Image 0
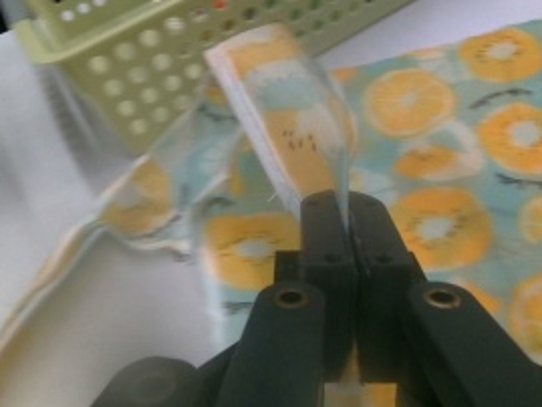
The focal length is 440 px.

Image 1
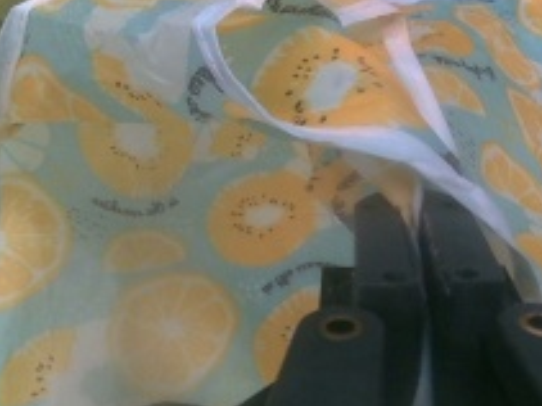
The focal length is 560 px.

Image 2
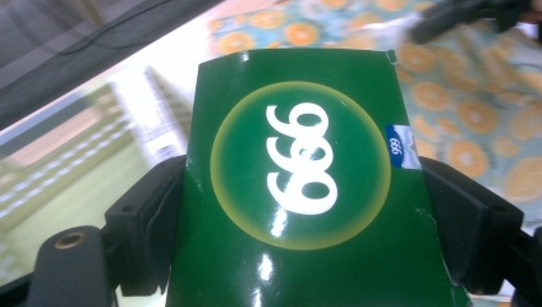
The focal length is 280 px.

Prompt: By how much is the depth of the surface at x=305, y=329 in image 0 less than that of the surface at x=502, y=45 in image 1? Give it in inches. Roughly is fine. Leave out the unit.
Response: 7

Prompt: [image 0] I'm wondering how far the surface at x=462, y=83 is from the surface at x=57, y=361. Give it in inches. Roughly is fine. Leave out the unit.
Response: 10

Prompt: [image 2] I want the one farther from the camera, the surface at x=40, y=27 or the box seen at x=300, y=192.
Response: surface at x=40, y=27

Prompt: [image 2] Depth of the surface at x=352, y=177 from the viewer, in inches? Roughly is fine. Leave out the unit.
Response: 3

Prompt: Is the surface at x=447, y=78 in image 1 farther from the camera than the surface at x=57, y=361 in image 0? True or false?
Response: true

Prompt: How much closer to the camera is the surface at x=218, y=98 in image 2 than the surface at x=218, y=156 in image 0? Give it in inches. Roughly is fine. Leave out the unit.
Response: 6

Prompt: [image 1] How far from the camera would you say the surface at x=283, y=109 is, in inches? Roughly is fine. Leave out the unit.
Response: 5

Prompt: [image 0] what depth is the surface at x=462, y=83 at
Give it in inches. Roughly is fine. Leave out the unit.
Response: 9

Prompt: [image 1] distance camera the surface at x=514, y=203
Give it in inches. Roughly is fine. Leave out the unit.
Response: 8

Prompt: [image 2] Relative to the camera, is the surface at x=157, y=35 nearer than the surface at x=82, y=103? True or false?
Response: false

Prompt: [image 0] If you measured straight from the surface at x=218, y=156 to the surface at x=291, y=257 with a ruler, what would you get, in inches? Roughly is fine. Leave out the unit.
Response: 6

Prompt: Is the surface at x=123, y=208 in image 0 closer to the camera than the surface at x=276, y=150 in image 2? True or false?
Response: false

